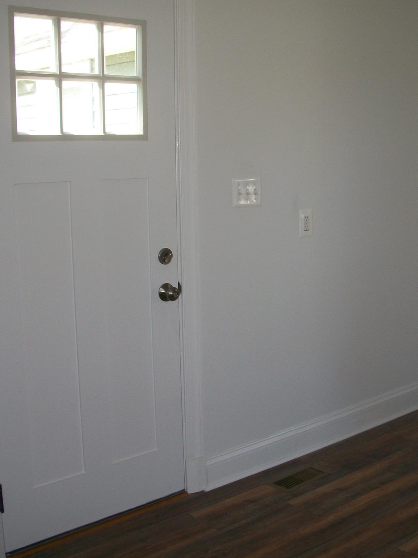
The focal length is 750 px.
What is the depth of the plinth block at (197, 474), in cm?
312.0
